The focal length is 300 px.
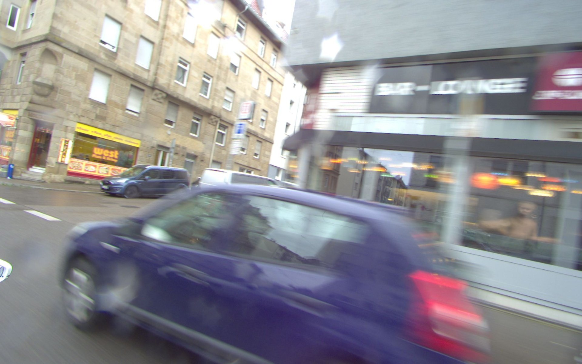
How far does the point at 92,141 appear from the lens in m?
22.2

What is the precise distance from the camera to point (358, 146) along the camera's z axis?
6.41 meters

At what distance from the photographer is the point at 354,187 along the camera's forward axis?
9.81m

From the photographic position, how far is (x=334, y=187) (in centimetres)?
1017

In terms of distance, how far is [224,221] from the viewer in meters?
3.72

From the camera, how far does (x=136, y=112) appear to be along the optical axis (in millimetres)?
19988

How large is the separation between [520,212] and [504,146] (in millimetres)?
3717

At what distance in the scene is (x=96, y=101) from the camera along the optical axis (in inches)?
705

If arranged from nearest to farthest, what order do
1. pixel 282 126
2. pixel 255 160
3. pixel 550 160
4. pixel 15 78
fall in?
pixel 550 160
pixel 15 78
pixel 255 160
pixel 282 126

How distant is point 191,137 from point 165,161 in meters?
3.15

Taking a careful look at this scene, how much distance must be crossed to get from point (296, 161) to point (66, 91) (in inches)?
637

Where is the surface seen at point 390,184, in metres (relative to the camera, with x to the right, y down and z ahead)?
(3.70, -0.21, 11.30)

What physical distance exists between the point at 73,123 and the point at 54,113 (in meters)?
0.97

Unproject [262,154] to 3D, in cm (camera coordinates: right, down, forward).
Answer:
(-323, -367, 3210)

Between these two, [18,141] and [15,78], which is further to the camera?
[15,78]

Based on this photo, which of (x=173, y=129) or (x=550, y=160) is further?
(x=173, y=129)

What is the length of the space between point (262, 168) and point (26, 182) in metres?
20.1

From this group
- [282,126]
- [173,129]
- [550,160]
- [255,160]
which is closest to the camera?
[550,160]

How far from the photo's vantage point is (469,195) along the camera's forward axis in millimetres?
5523

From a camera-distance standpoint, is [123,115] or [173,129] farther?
[173,129]

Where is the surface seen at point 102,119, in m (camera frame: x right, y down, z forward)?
(-11.56, -4.09, 18.15)

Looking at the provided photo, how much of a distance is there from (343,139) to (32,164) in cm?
1890

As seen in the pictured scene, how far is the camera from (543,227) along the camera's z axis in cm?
732
